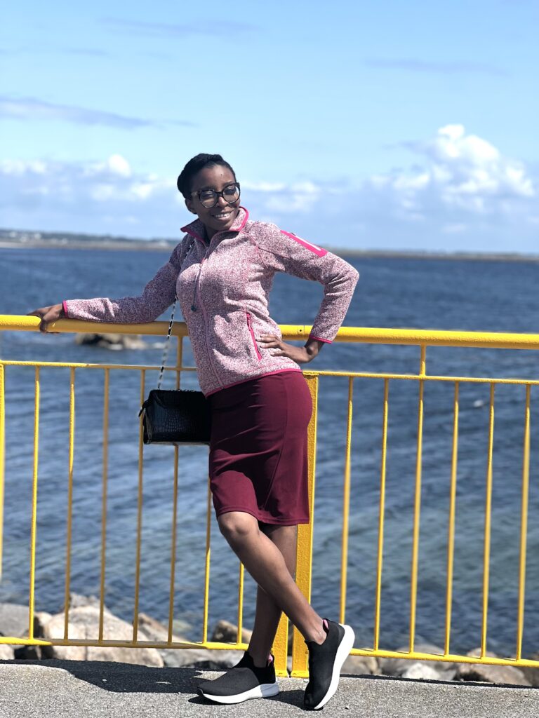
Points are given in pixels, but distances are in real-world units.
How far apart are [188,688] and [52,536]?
9.79 m

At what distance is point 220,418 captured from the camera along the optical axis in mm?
3889

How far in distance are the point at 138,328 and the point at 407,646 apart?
286 inches

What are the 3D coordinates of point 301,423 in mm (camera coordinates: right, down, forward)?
(121, 246, 3852)

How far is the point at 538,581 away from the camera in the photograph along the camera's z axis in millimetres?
13180

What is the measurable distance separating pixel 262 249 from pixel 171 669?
1.82 m

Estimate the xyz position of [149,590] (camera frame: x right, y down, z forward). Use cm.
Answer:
(-139, 270, 1183)

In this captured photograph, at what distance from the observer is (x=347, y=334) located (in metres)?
4.21

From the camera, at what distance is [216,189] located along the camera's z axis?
152 inches

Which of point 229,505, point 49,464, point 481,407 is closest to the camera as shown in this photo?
point 229,505

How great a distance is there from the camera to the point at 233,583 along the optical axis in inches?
478

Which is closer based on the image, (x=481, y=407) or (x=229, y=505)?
(x=229, y=505)

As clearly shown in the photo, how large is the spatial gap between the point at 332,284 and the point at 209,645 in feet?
5.25

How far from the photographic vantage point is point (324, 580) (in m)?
12.4

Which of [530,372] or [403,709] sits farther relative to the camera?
[530,372]

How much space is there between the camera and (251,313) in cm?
382

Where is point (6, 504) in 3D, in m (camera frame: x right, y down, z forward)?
(-3.78, 2.09, 14.59)

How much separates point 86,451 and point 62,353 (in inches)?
735

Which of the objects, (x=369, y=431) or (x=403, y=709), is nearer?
(x=403, y=709)

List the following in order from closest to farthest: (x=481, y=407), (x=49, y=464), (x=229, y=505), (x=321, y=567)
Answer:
(x=229, y=505) < (x=321, y=567) < (x=49, y=464) < (x=481, y=407)

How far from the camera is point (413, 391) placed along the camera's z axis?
3125cm

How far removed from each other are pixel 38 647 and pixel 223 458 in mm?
4581

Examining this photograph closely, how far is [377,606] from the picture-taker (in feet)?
13.9
